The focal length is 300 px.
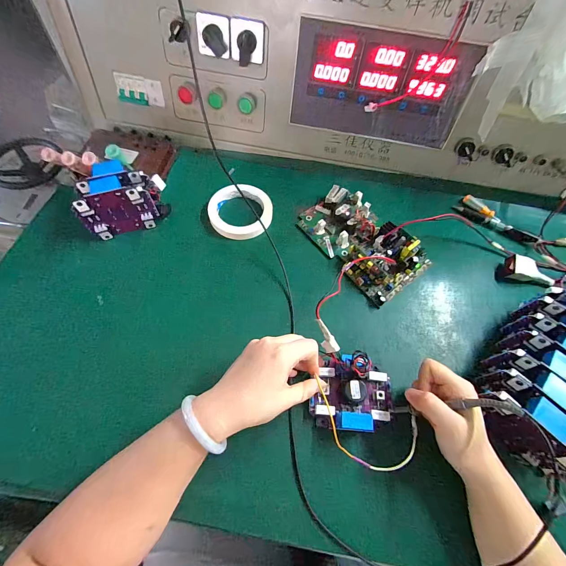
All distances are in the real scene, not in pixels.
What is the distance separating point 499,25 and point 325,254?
0.360m

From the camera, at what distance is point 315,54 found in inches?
16.80

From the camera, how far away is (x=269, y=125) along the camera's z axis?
0.507 m

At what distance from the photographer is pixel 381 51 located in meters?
0.414

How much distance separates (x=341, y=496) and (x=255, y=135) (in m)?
0.547

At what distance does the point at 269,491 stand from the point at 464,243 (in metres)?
0.463

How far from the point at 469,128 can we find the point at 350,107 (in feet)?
0.611

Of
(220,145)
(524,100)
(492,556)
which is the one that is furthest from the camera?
(220,145)

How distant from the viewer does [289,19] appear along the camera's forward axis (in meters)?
0.402

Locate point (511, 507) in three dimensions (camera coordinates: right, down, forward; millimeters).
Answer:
(217, 214, 282)

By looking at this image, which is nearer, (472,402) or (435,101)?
(472,402)

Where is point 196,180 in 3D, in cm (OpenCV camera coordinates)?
(-16.0, -18.9, 54.8)

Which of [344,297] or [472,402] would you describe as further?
[344,297]

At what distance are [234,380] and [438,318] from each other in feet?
1.019

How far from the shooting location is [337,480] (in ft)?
1.103

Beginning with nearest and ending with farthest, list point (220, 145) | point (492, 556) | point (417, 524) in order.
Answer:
point (492, 556) → point (417, 524) → point (220, 145)

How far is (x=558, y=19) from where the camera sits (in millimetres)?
355

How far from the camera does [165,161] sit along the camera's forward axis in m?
0.523

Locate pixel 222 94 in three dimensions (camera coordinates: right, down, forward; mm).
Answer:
(-99, -308, 483)

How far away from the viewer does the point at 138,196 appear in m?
0.416

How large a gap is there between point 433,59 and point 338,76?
129 mm

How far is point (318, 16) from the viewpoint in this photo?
39.6 centimetres

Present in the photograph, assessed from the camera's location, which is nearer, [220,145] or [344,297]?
[344,297]
